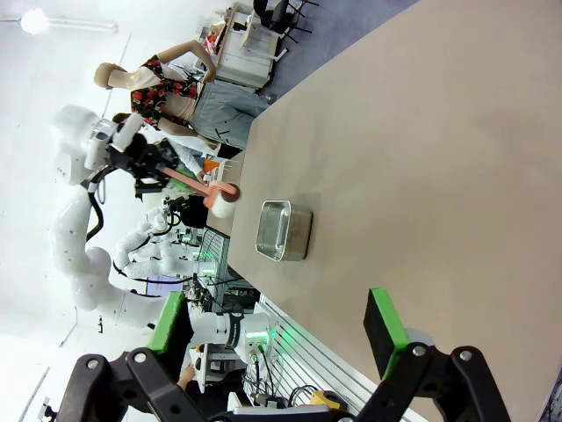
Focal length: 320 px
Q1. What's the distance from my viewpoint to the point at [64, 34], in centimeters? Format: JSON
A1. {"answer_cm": 341.7}

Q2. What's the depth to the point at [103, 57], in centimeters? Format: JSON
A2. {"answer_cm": 376.8}

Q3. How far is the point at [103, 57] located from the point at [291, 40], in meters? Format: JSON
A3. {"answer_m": 2.783}

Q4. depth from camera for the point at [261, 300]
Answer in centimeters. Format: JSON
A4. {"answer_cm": 122.9}

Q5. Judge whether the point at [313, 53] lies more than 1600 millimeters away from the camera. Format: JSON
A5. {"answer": true}

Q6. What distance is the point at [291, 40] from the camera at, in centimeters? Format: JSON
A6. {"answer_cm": 355.2}

